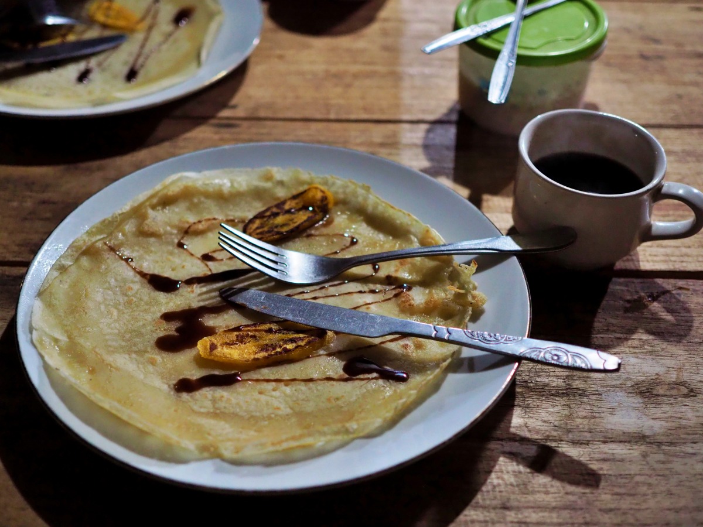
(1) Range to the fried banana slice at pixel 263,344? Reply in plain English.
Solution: 441 millimeters from the camera.
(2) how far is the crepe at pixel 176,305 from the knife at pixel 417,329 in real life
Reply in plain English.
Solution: The distance is about 127 millimeters.
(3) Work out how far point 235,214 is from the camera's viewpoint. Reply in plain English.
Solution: Somewhere near 517 millimeters.
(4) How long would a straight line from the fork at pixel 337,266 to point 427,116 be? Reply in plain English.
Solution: Approximately 202 millimeters.
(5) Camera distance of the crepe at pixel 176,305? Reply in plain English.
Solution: It's about 465 millimeters away.
